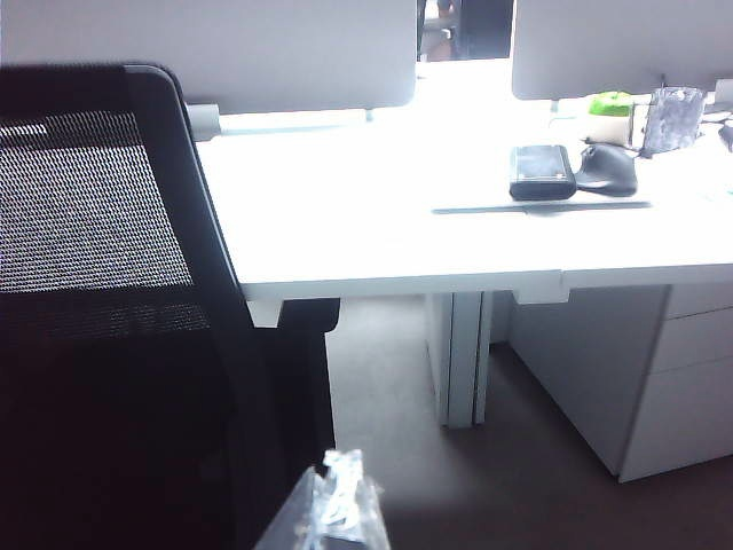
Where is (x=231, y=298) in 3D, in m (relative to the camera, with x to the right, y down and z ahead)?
(-0.140, 0.025, 0.516)

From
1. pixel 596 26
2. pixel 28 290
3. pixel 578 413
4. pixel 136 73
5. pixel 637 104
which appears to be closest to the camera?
pixel 136 73

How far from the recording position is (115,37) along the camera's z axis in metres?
1.063

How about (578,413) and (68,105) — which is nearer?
(68,105)

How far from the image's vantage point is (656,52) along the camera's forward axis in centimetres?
110.8

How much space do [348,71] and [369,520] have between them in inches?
45.59

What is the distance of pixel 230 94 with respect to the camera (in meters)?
1.138

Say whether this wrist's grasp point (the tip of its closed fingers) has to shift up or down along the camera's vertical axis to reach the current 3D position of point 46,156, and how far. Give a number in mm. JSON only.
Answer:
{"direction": "up", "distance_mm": 127}

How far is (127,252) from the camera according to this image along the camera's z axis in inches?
18.57

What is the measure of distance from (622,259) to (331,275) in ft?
1.035

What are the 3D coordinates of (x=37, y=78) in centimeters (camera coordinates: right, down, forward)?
(-23.3, -13.5, 36.2)

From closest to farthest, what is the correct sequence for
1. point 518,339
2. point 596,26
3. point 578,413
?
point 596,26 → point 578,413 → point 518,339

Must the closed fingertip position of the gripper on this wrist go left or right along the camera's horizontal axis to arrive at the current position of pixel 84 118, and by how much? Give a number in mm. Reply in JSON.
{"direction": "left", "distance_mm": 204}

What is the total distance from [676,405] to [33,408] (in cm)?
111.1

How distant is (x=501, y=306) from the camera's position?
1562 millimetres

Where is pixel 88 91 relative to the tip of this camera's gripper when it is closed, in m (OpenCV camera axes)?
(-0.195, -0.168, 0.279)

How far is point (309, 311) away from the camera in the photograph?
25.19 inches

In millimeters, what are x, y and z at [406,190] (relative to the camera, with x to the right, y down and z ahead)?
(49, -123, 774)

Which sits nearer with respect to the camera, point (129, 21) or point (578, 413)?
point (129, 21)

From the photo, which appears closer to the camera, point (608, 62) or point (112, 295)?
point (112, 295)

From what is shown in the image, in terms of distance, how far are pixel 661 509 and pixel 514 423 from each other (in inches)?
14.37

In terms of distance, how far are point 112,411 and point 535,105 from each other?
106.0cm

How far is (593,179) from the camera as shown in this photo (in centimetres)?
69.3

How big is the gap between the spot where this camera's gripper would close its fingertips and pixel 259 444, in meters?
0.536

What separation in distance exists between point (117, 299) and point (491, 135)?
75.5cm

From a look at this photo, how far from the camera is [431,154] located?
92.2cm

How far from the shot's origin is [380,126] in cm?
111.0
